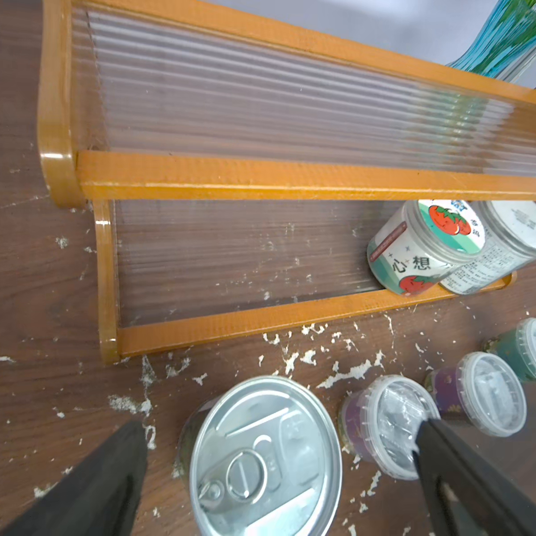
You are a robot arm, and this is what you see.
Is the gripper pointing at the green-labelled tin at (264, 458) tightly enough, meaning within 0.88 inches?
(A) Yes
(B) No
B
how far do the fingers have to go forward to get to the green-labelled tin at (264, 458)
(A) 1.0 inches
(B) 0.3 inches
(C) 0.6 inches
A
